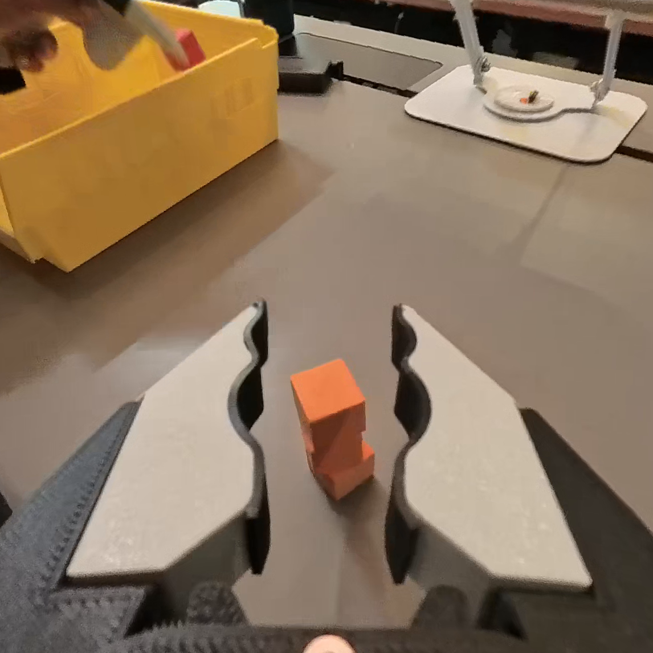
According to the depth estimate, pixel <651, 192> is 40.5 centimeters from the camera.
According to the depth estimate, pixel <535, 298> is 32.6 centimeters from the camera.
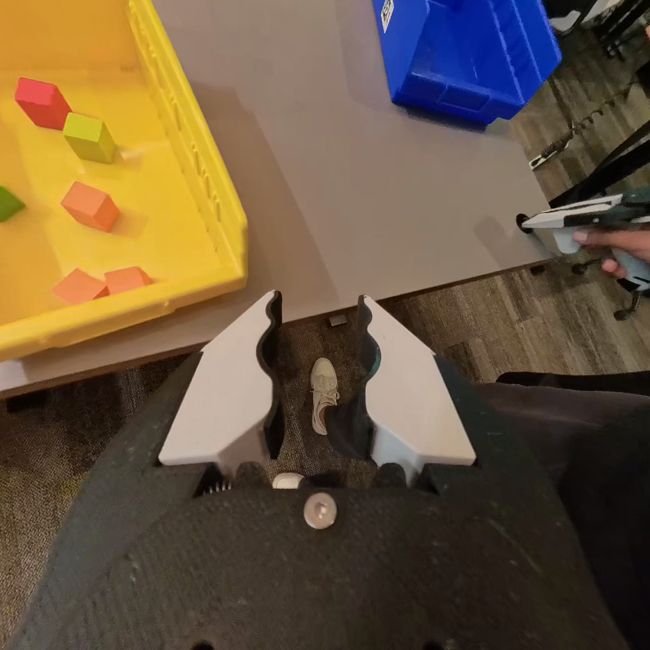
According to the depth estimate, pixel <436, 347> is 129.2 centimeters from the camera.
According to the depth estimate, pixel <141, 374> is 92.9 centimeters from the camera.
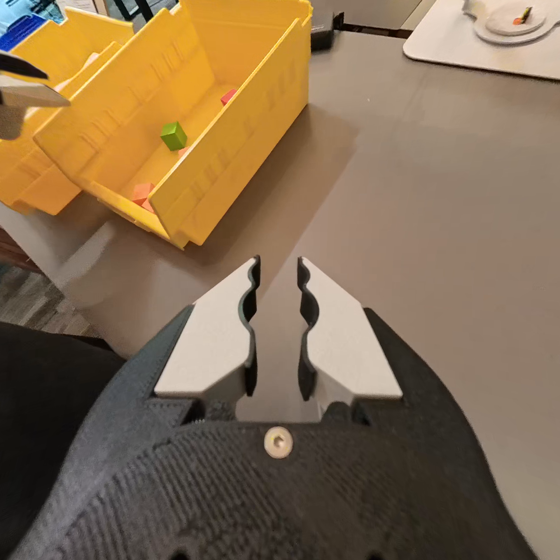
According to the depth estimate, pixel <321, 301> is 9.6 centimeters from the camera.
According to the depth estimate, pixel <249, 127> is 25.8 centimeters from the camera.
